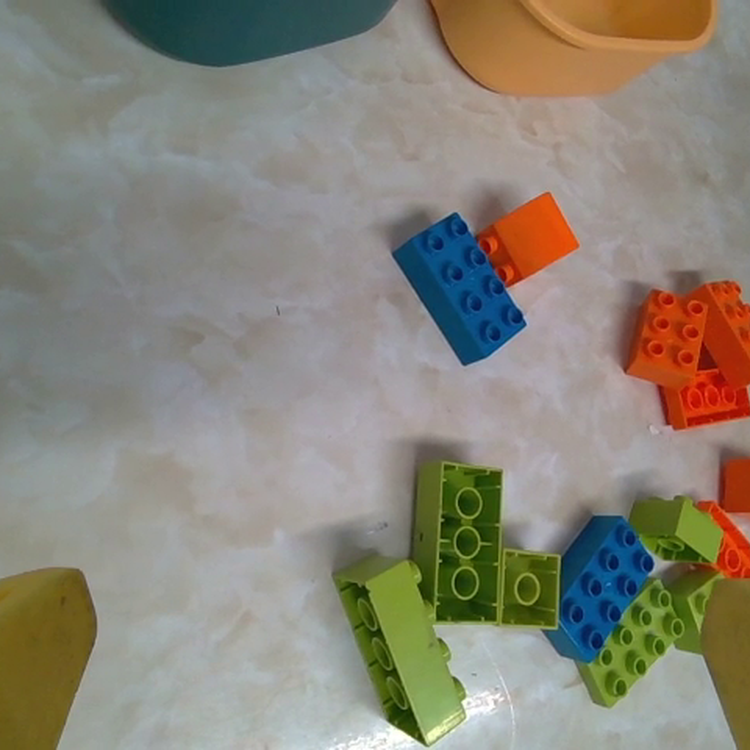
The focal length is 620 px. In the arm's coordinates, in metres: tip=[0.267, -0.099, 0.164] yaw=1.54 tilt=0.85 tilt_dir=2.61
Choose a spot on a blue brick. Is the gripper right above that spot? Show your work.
Blue brick: pixel (444, 264)
Where the gripper would land: (198, 568)
Error right in the picture: about 0.092 m
Error up in the picture: about 0.132 m
Picture right, in the arm's axes = (cos(yaw), sin(yaw)) = (cos(1.54), sin(1.54)) = (0.031, 1.000)
Picture up, in the arm's axes = (-sin(yaw), cos(yaw)) = (-1.000, 0.031)
Move = error right * picture right + error up * picture up = 0.092 * (0.031, 1.000) + 0.132 * (-1.000, 0.031) = (-0.129, 0.096) m
Target = tip + move = (0.267, -0.099) + (-0.129, 0.096) = (0.138, -0.003) m
Length of the move = sqrt((-0.129)^2 + 0.096^2) = 0.161 m
Lined up (within 0.02 m)? 0.161 >= 0.02, so no
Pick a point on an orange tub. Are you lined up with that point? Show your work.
Orange tub: pixel (524, 47)
Where the gripper would land: (198, 568)
Error right in the picture: about 0.122 m
Error up in the picture: about 0.243 m
Picture right, in the arm's axes = (cos(yaw), sin(yaw)) = (cos(1.54), sin(1.54)) = (0.031, 1.000)
Picture up, in the arm's axes = (-sin(yaw), cos(yaw)) = (-1.000, 0.031)
Move = error right * picture right + error up * picture up = 0.122 * (0.031, 1.000) + 0.243 * (-1.000, 0.031) = (-0.239, 0.130) m
Target = tip + move = (0.267, -0.099) + (-0.239, 0.130) = (0.028, 0.031) m
Length of the move = sqrt((-0.239)^2 + 0.130^2) = 0.272 m
Lined up (within 0.02 m)? 0.272 >= 0.02, so no
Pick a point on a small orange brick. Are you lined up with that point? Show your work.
Small orange brick: pixel (671, 324)
Where the gripper would land: (198, 568)
Error right in the picture: about 0.234 m
Error up in the picture: about 0.127 m
Picture right, in the arm's axes = (cos(yaw), sin(yaw)) = (cos(1.54), sin(1.54)) = (0.031, 1.000)
Picture up, in the arm's axes = (-sin(yaw), cos(yaw)) = (-1.000, 0.031)
Move = error right * picture right + error up * picture up = 0.234 * (0.031, 1.000) + 0.127 * (-1.000, 0.031) = (-0.120, 0.238) m
Target = tip + move = (0.267, -0.099) + (-0.120, 0.238) = (0.147, 0.139) m
Length of the move = sqrt((-0.120)^2 + 0.238^2) = 0.267 m
Lined up (within 0.02 m)? 0.267 >= 0.02, so no
